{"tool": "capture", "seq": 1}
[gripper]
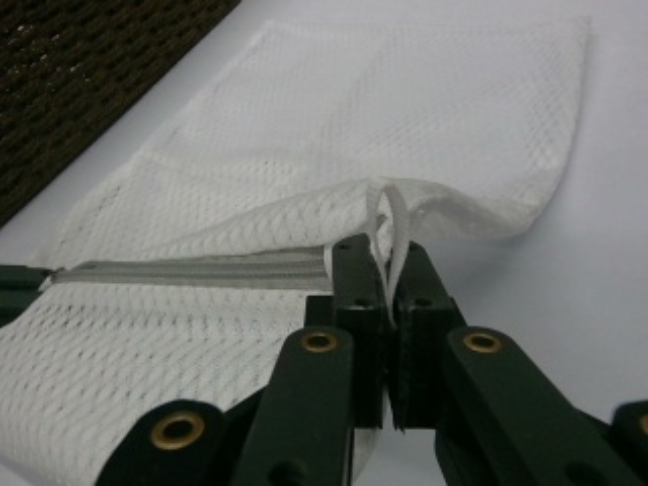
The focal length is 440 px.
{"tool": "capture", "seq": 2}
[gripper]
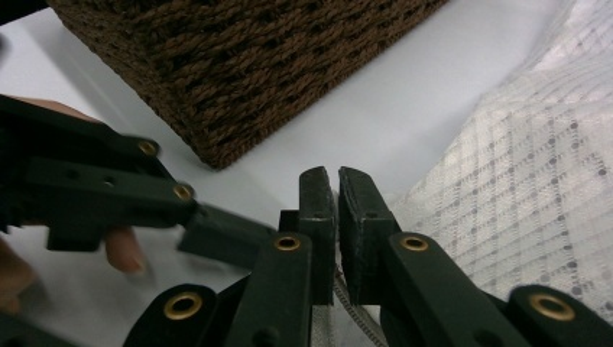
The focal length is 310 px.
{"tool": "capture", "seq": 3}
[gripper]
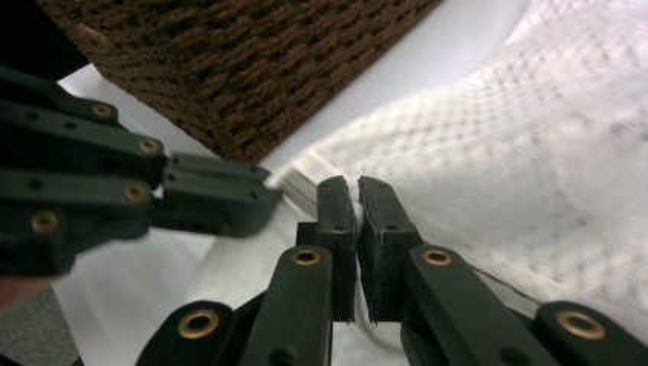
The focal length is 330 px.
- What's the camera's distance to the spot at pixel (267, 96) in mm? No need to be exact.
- 192 mm
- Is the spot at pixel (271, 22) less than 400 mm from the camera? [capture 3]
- Yes
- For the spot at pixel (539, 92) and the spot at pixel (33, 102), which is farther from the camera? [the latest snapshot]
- The spot at pixel (539, 92)
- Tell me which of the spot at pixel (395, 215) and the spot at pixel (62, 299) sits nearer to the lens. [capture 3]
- The spot at pixel (395, 215)
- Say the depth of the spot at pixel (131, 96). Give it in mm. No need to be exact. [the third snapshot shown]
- 305 mm
